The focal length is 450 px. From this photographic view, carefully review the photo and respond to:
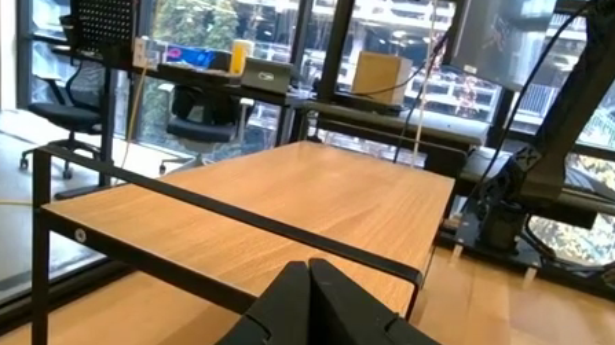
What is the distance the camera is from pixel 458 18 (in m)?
1.009

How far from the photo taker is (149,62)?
193.1 centimetres

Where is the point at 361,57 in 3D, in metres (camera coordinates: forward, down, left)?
(1.243, -0.309, -0.140)

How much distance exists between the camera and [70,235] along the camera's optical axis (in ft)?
0.715

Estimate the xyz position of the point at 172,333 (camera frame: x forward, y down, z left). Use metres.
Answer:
(0.367, 0.139, 0.117)

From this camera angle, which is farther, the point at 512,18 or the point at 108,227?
the point at 512,18

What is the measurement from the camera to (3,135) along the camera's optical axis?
2.925m

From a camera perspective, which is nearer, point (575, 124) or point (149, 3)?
point (575, 124)

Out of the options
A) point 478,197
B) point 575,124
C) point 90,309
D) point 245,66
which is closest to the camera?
point 90,309

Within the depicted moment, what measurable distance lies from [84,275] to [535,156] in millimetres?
611

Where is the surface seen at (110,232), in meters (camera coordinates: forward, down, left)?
(0.213, 0.030, 0.099)

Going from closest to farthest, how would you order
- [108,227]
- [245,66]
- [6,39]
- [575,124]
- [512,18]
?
1. [108,227]
2. [575,124]
3. [512,18]
4. [245,66]
5. [6,39]

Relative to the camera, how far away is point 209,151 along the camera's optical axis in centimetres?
276.6

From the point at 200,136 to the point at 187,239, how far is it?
249.0 cm

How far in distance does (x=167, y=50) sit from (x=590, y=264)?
182.5 cm

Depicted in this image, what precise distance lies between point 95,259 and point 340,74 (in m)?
0.913

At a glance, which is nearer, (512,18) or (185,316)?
(185,316)

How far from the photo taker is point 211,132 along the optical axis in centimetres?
262.9

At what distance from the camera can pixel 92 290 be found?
1.308ft

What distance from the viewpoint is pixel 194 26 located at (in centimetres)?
323.7

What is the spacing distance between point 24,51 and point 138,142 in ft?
4.018

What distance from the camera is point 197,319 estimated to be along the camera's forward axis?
0.393 m

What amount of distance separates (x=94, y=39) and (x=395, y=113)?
1.480m
